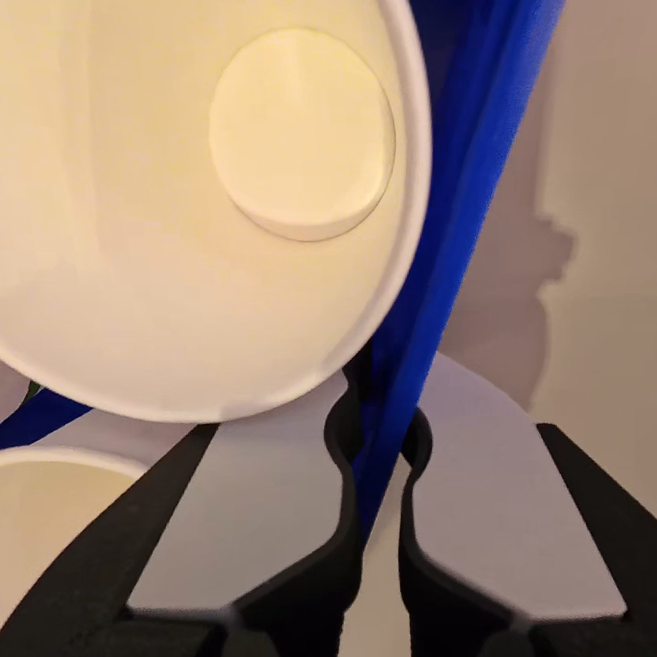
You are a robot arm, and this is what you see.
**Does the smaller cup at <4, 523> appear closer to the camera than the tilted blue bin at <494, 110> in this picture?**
no

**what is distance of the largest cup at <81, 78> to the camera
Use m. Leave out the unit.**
0.116

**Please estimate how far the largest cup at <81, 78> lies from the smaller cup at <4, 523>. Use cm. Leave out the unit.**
10.7

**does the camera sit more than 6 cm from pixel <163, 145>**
yes

